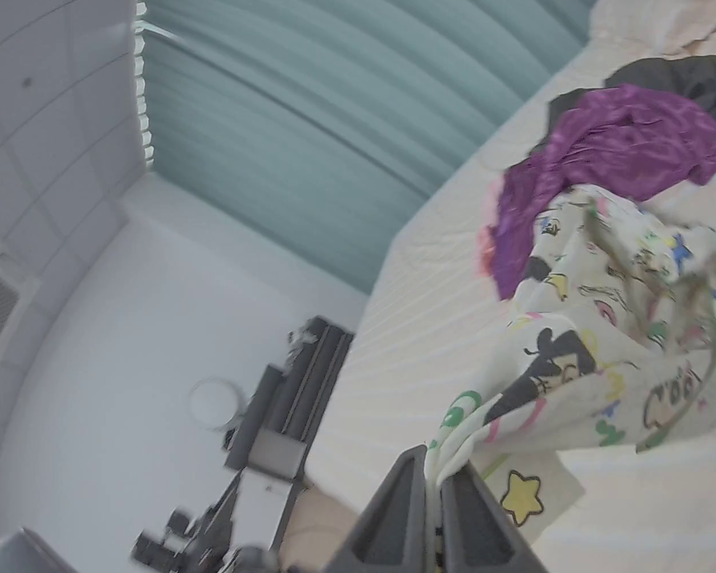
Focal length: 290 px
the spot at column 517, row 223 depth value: 0.48 meters
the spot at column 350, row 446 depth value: 0.85 meters
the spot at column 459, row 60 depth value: 1.19 meters
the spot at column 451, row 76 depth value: 1.27 meters
